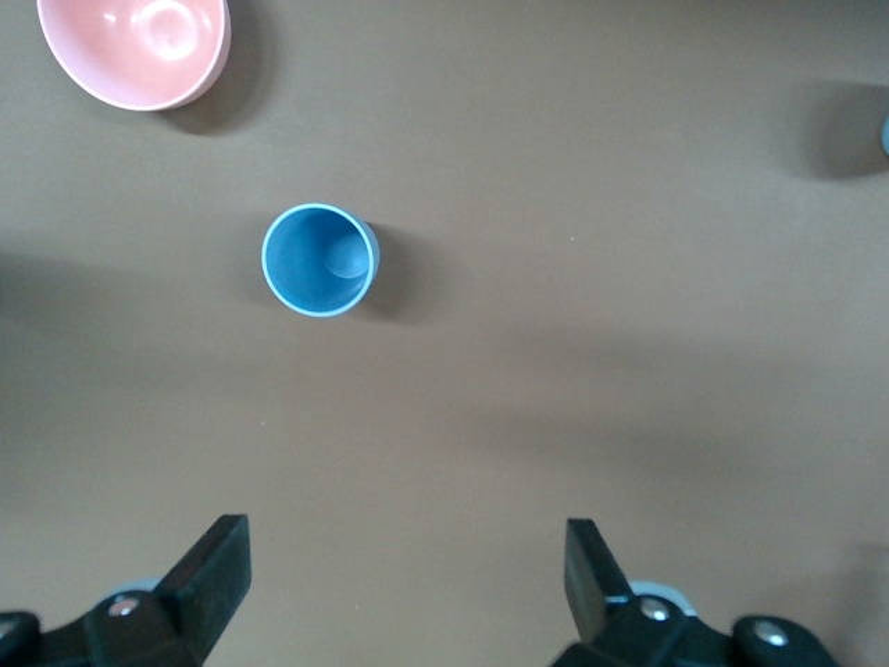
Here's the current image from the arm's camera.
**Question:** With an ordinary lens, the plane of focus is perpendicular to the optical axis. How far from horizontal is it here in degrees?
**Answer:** 13

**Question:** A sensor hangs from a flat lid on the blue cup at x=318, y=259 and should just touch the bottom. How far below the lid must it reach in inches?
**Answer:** 4.1

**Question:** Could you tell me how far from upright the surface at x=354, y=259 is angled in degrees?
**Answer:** 82

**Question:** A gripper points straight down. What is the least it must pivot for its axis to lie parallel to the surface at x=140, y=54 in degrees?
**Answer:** 74

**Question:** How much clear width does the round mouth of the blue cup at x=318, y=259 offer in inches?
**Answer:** 2.9

